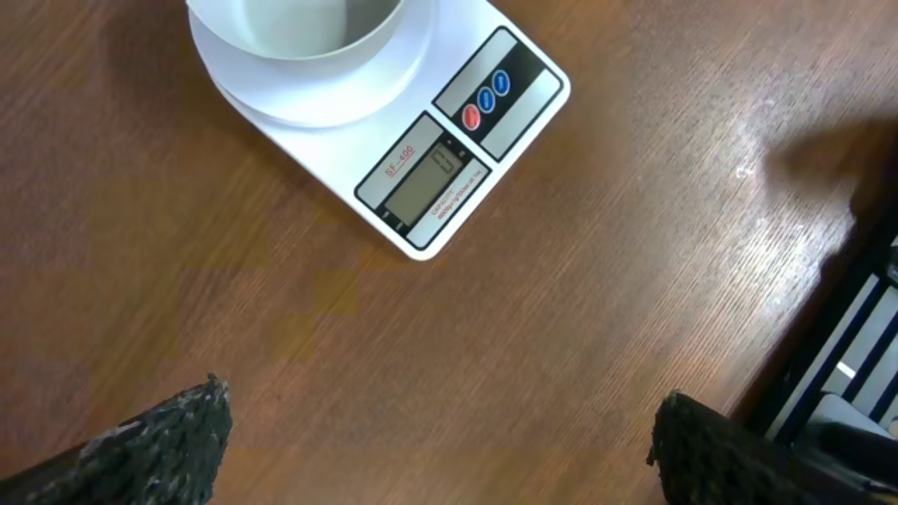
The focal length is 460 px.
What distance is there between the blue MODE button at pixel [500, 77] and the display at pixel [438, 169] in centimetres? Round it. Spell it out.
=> seven centimetres
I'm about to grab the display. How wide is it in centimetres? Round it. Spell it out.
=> two centimetres
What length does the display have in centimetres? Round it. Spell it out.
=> five centimetres
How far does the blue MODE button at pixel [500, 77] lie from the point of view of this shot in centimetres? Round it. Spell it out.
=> twenty-eight centimetres
